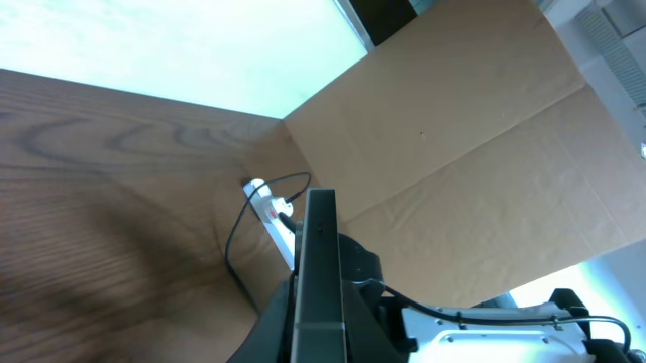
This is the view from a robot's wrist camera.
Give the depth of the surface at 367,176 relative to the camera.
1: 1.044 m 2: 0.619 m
1: 1.044 m
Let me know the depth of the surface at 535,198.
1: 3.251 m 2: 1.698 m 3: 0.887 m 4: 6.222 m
3: 0.887 m
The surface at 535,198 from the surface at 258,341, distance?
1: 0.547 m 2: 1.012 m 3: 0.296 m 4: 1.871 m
2: 1.012 m
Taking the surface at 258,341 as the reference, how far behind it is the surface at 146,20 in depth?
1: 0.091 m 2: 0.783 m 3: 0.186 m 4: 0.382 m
4: 0.382 m
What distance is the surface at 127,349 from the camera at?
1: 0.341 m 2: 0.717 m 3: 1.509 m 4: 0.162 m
1: 0.341 m
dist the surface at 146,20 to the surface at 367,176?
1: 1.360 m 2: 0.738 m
2: 0.738 m
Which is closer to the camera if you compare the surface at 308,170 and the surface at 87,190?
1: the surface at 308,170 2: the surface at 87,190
2: the surface at 87,190
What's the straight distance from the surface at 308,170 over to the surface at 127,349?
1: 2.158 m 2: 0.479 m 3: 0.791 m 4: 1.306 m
3: 0.791 m
